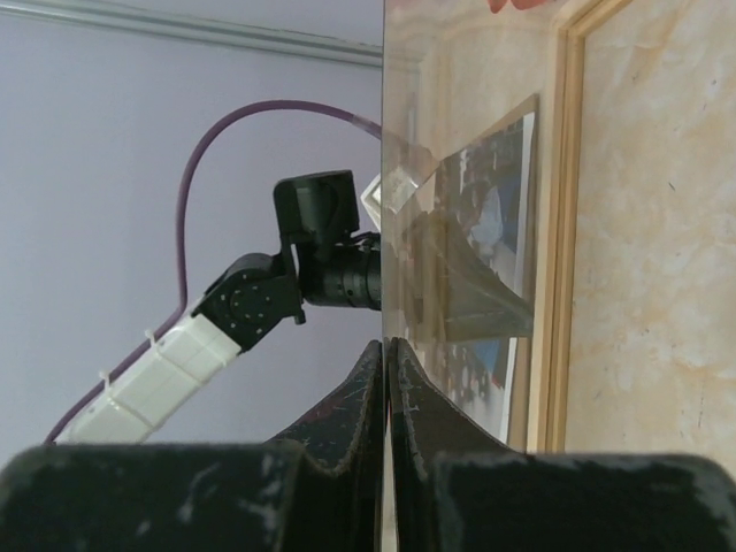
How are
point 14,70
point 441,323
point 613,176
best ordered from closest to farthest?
1. point 613,176
2. point 441,323
3. point 14,70

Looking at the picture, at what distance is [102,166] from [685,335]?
0.842 metres

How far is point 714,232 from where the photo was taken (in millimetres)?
239

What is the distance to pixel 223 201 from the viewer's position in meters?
0.851

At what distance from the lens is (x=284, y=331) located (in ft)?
2.823

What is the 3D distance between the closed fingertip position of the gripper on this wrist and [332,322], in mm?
729

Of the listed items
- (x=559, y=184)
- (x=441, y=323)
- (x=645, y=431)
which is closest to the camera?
(x=645, y=431)

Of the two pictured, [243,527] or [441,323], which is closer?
[243,527]

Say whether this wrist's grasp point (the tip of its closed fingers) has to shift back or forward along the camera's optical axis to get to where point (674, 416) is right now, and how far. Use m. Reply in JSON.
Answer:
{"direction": "forward", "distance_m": 0.109}

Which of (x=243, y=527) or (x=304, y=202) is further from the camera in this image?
(x=304, y=202)

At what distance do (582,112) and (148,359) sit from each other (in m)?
0.401

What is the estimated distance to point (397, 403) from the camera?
0.315 feet

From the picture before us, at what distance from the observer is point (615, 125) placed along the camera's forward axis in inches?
12.65

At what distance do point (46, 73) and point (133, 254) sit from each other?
12.15 inches

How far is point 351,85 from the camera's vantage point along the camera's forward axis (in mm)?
892

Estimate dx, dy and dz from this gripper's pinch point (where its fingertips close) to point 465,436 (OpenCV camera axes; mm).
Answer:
(9, 4, -71)

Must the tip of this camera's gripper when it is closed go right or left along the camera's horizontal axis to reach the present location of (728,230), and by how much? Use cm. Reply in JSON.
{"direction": "right", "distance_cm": 17.1}

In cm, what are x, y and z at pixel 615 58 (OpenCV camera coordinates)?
(16.9, -14.8, 32.5)

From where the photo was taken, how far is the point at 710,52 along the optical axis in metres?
0.247

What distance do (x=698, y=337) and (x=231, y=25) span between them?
32.87 inches

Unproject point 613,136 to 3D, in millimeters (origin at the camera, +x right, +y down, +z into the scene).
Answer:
(165, -94, 322)

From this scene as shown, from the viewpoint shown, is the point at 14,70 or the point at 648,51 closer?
the point at 648,51

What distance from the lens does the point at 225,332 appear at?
0.424 meters

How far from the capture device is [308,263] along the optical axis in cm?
44.4

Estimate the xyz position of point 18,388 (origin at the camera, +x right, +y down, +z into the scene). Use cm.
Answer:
(-53.0, 17.1, 78.7)

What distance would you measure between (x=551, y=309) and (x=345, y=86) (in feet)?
2.164

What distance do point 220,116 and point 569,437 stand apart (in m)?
0.743
